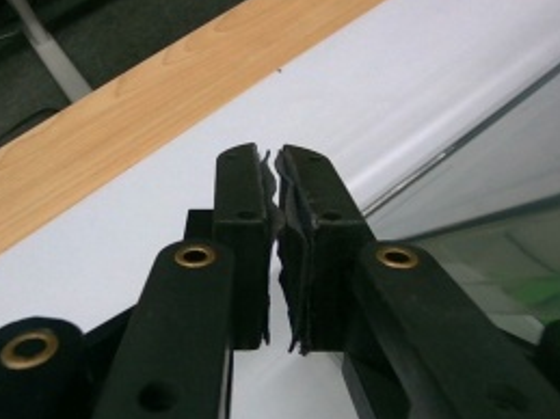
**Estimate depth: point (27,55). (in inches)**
57 inches.

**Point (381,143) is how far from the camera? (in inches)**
10 inches.

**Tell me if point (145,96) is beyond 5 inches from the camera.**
Yes.

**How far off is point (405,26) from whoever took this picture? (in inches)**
12 inches.

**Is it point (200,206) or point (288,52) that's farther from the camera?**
Point (288,52).

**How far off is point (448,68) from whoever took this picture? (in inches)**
11 inches.

